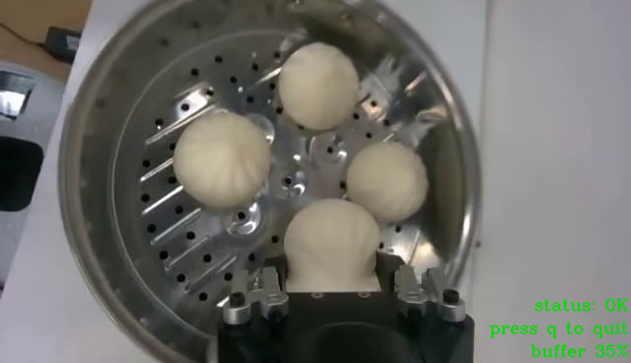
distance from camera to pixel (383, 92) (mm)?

314 mm.

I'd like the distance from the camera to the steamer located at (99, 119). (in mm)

217 mm.

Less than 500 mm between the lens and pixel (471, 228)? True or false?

True.

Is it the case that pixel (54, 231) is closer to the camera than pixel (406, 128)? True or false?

False.

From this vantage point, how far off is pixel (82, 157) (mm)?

197 mm.

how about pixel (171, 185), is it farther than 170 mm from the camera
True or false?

True.

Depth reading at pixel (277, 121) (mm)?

295 mm.

